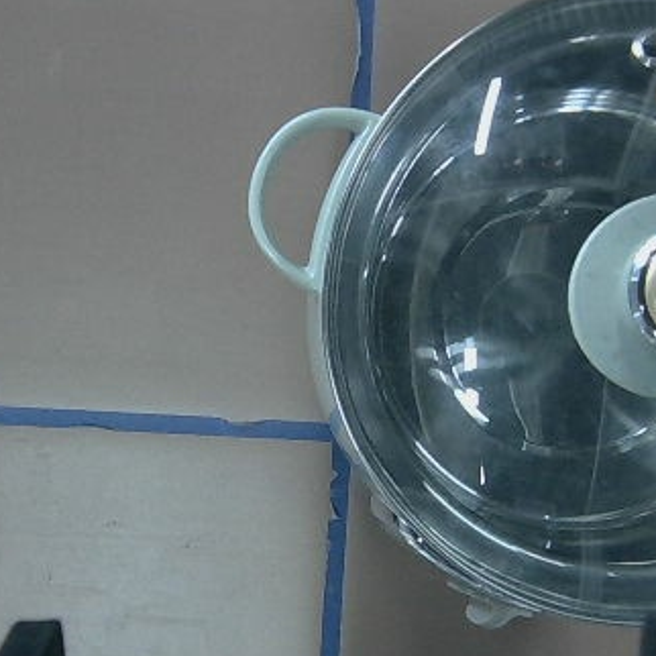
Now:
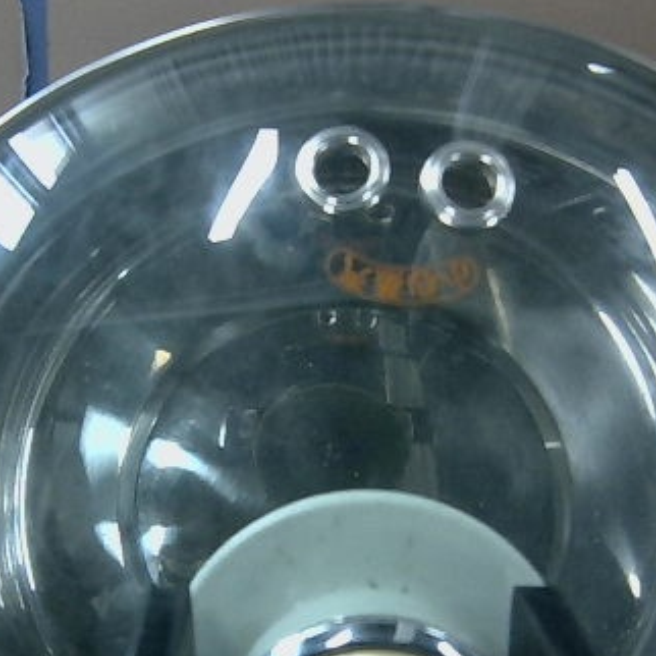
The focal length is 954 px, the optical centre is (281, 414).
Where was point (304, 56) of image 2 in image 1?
[618, 6]
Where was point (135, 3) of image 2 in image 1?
[429, 11]
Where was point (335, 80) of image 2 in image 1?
[631, 20]
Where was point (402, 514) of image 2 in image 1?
out of view
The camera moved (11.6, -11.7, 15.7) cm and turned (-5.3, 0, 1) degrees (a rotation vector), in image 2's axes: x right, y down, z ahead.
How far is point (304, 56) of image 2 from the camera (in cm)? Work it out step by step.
Match in image 1: (618, 6)
Lens distortion: small
Corrected for the turn = (618, 6) rotated by (5.3, 0, -1) degrees = (625, -109)
Parallax in x = 625 - 304 = 321 px
Pixels from centre = 625 - 281 = 344 px
Depth = (focal length * move right - pixels from centre * move ahead) / parallax = (954 * 11.6 - 344 * 15.7) / 321 = (11066.4 - 5400.8) / 321 = 5665.6 / 321 = 17.6 cm
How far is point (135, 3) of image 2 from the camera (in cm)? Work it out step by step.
Match in image 1: (429, 11)
Lens distortion: small
Corrected for the turn = (429, 11) rotated by (5.3, 0, -1) degrees = (428, -100)
Parallax in x = 428 - 135 = 293 px
Pixels from centre = 428 - 281 = 147 px
Depth = (focal length * move right - pixels from centre * move ahead) / parallax = (954 * 11.6 - 147 * 15.7) / 293 = (11066.4 - 2307.9) / 293 = 8758.5 / 293 = 29.9 cm
